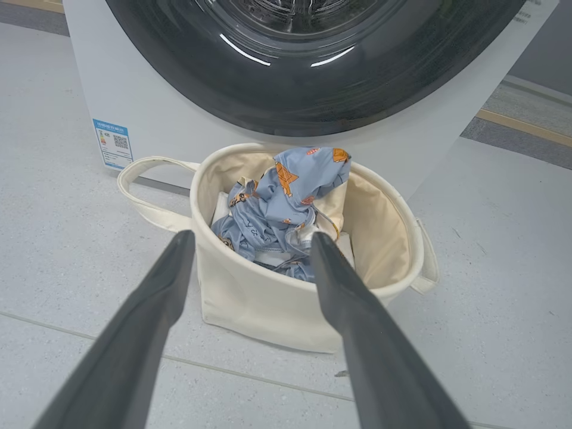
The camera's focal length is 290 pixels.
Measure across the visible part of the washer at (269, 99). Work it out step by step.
Physical span ≈ 62.6 cm
Opposite edges: (86, 99), (487, 99)
Span in the image = 487 - 86 = 401 px
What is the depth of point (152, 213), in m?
0.370
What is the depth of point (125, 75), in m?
0.463
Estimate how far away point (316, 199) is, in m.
0.424
